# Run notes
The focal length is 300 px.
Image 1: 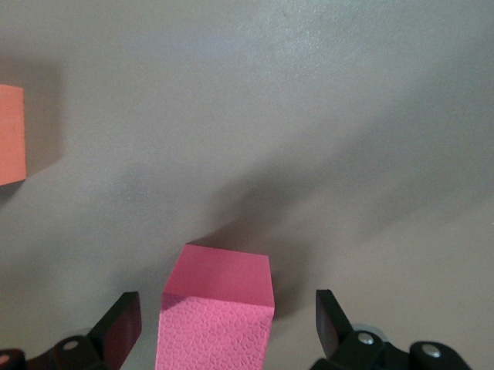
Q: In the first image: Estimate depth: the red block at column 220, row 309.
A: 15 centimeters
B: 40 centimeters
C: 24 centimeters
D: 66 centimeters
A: A
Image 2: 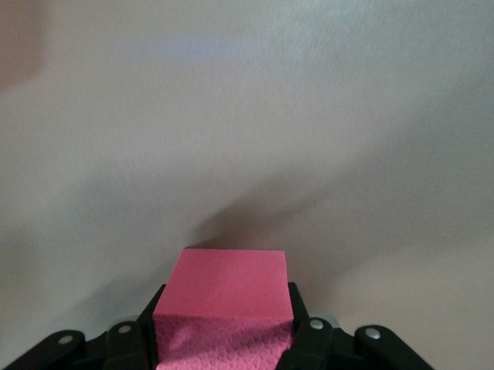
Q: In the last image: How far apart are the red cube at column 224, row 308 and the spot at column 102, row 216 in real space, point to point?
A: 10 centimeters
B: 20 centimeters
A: A
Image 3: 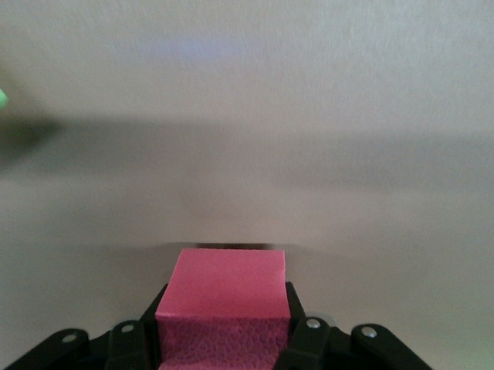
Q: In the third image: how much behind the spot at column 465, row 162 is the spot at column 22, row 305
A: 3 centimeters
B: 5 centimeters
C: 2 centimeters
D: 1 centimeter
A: A
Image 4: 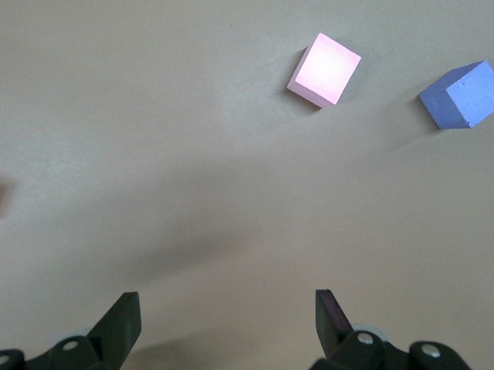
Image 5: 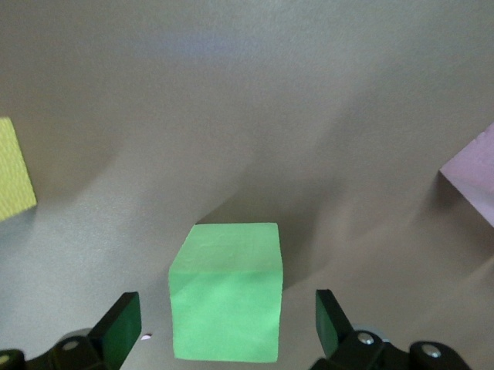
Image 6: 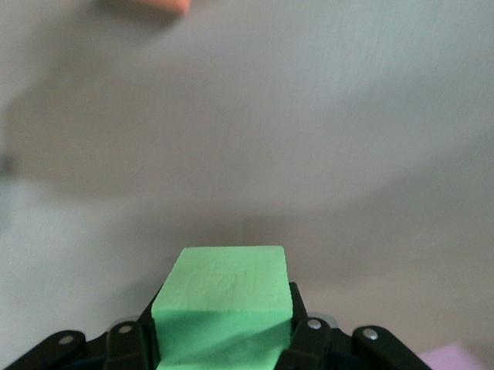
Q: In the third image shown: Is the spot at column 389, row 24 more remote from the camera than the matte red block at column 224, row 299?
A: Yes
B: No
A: A
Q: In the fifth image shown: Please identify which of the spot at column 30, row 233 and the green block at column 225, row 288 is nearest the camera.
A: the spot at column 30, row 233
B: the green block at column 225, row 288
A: B
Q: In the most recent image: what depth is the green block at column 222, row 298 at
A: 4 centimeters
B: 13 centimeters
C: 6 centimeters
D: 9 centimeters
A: B
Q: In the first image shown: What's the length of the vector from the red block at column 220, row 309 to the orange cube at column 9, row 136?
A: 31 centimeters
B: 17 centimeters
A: B
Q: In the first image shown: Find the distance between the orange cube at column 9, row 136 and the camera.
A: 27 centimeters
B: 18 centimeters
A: B
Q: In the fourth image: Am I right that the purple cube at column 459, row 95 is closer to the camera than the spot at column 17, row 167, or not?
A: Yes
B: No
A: A
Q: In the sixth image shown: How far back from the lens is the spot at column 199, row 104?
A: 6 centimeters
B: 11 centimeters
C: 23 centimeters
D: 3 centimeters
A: C
